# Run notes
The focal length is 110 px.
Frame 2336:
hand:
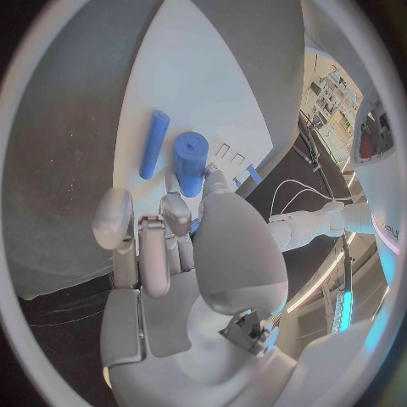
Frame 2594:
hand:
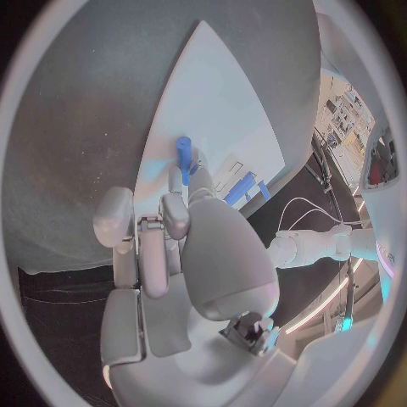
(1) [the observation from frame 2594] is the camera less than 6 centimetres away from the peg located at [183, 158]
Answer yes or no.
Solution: No.
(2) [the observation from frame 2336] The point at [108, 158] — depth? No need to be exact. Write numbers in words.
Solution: Eight centimetres.
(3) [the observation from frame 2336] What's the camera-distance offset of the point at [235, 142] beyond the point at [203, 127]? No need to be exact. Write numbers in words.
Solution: Six centimetres.
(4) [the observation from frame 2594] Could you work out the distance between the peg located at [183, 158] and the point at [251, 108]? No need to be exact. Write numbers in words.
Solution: Nine centimetres.
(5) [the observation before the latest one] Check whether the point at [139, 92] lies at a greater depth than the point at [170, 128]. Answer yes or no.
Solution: No.
